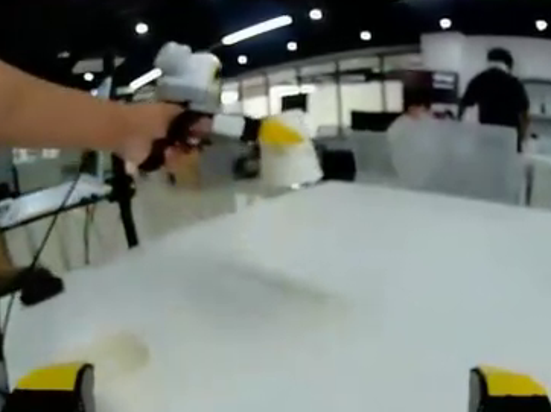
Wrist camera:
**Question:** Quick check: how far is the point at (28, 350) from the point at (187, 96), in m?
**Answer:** 0.406 m.

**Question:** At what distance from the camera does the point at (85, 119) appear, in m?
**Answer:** 0.313 m.

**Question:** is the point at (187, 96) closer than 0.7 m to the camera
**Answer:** Yes.

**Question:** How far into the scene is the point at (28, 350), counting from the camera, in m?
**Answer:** 0.318 m.

